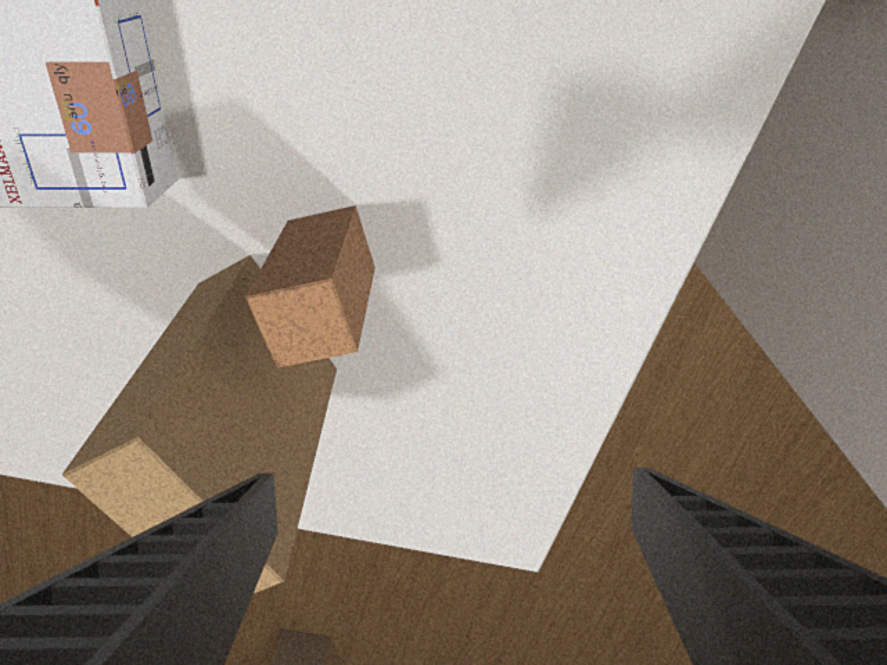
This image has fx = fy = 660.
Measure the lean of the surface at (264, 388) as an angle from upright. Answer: roughly 0 degrees
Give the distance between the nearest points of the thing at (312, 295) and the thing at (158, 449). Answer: roughly 1.6 cm
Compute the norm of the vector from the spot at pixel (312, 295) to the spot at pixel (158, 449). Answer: roughly 6.8 cm
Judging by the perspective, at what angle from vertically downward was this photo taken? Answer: roughly 31 degrees
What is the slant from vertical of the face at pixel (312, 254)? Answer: roughly 0 degrees
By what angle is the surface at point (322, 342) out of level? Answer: roughly 0 degrees
